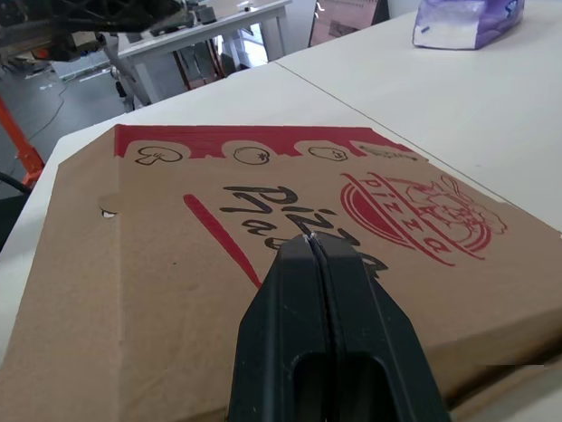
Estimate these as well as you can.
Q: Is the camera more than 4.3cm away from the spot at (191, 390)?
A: yes
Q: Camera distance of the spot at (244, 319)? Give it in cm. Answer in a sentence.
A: The range from the camera to the spot at (244, 319) is 6.8cm.
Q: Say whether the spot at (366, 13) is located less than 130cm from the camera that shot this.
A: yes
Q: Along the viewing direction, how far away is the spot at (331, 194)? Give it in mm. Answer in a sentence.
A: The camera is separated from the spot at (331, 194) by 169mm.
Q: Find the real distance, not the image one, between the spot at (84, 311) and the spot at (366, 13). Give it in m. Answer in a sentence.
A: The spot at (84, 311) and the spot at (366, 13) are 0.909m apart.
